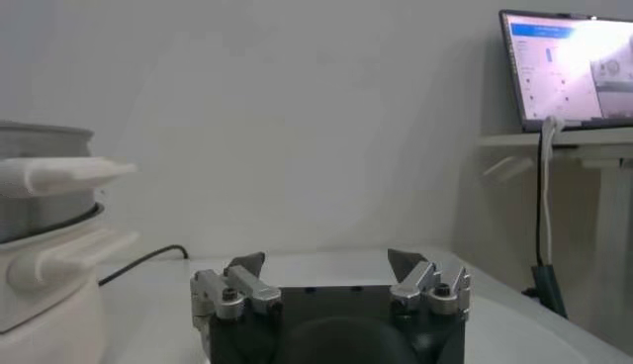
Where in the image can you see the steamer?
[40, 199]

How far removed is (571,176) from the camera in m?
0.724

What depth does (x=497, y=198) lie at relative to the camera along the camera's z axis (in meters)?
0.724

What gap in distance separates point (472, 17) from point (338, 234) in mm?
532

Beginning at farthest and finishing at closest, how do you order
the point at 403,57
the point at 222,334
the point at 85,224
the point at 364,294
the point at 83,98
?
the point at 403,57
the point at 83,98
the point at 85,224
the point at 364,294
the point at 222,334

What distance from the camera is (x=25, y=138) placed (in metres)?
0.230

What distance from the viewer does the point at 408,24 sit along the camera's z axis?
0.658 metres

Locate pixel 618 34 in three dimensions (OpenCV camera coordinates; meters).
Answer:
(0.648, -0.329, 0.709)

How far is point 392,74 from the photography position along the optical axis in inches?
25.98

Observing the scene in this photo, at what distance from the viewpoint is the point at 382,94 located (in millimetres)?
660

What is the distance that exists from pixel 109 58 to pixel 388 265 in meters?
0.606

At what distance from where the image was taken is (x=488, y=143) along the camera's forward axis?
24.93 inches

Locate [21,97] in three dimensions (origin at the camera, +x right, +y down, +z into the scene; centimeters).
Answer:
(-49.2, -14.6, 53.7)

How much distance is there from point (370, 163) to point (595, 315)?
0.482m

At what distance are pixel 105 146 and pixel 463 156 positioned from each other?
70.1 cm

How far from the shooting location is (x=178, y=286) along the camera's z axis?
0.499 metres

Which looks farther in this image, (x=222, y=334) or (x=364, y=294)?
(x=364, y=294)

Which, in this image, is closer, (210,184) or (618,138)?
(618,138)
